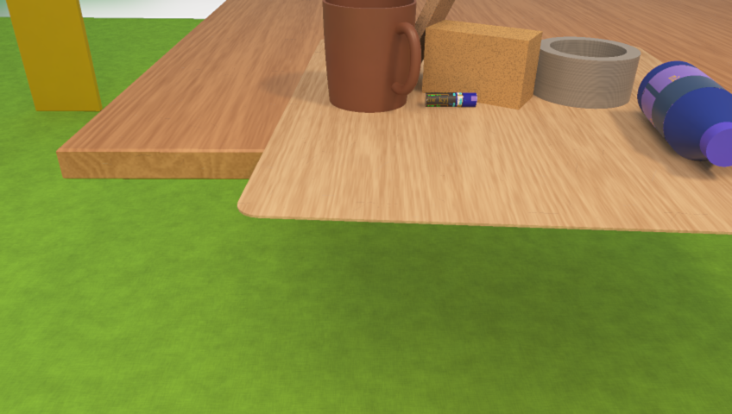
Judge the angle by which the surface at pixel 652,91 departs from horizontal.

73 deg

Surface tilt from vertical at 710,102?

56 deg

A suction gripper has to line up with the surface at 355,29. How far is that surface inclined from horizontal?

89 deg

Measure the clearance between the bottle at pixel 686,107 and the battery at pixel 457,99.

146 mm

